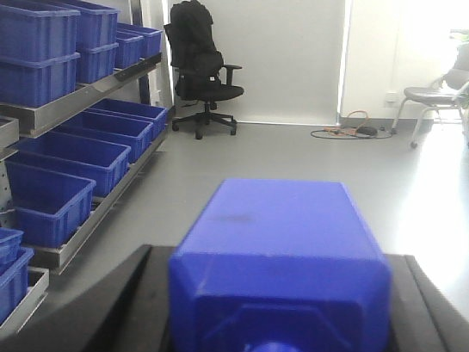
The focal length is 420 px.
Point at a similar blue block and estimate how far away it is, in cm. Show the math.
Pixel: (280, 271)
Edges: (169, 296), (389, 296)
Size in pixels = 389 - 169 = 220 px
Actual size ≈ 4.1 cm
Distance from the camera = focal length * actual size / size in pixels = 420 * 4.1 / 220 = 7.8 cm
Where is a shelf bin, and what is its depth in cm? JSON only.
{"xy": [52, 201], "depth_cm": 181.0}
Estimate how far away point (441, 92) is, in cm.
365.3
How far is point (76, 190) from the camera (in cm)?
179.0
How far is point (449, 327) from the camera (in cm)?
8.2
